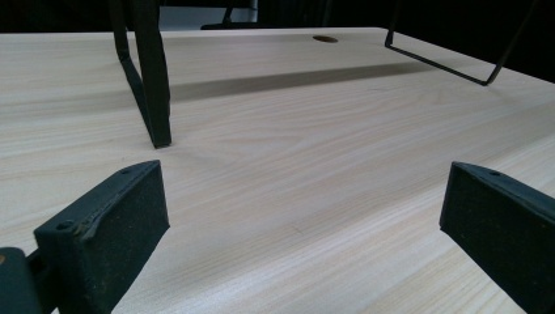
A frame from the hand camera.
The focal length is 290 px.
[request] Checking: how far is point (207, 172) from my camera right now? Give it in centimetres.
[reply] Close to 19.6 centimetres.
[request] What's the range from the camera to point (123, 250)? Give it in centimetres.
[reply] The camera is 7.2 centimetres from point (123, 250).
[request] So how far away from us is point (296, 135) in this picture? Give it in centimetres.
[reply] 24.6 centimetres, roughly.
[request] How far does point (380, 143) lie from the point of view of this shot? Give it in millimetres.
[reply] Its depth is about 252 millimetres.
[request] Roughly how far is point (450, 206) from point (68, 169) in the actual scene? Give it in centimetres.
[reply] Roughly 21.2 centimetres in a straight line.
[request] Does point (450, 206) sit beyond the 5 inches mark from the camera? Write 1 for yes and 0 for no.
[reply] 0
